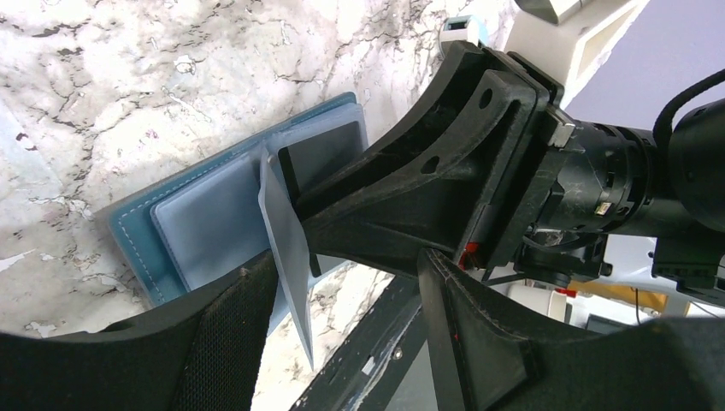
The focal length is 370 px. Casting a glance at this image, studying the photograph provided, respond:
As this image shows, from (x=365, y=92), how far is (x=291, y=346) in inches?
6.87

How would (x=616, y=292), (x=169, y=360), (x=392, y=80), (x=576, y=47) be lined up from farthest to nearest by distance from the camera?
(x=616, y=292) → (x=392, y=80) → (x=576, y=47) → (x=169, y=360)

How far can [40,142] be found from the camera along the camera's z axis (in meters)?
0.12

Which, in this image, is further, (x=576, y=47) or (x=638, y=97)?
(x=638, y=97)

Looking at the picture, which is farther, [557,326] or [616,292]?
[616,292]

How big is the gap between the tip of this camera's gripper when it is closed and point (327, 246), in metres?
0.04

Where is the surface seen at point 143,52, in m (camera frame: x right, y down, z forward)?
(-0.083, -0.059, 0.137)

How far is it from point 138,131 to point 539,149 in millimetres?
154

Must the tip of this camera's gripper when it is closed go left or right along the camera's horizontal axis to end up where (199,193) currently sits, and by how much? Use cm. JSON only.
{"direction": "left", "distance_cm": 6.1}

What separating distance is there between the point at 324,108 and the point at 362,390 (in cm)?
24.1

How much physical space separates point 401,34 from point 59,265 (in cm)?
24.9

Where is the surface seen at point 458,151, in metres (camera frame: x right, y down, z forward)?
(0.036, -0.023, 0.144)

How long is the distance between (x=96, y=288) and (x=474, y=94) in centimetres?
16.3

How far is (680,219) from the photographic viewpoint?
183 millimetres

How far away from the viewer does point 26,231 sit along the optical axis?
0.387 ft

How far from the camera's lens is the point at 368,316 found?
1.017 feet

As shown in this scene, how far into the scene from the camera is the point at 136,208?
137mm

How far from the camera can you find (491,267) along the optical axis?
0.18 metres

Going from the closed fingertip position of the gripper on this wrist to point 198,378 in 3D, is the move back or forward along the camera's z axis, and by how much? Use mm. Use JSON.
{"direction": "back", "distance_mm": 72}

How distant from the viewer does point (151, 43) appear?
13.8 cm

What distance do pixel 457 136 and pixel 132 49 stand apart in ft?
0.41

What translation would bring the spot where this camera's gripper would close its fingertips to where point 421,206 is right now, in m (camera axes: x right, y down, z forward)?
(0.033, -0.020, 0.022)

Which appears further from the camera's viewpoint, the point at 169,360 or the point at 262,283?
the point at 262,283

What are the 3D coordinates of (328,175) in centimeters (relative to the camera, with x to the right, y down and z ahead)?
(-2.2, -2.0, 21.6)

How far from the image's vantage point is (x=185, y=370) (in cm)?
7.2

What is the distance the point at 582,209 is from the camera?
171 millimetres

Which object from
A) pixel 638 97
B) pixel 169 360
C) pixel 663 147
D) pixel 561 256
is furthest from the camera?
pixel 638 97
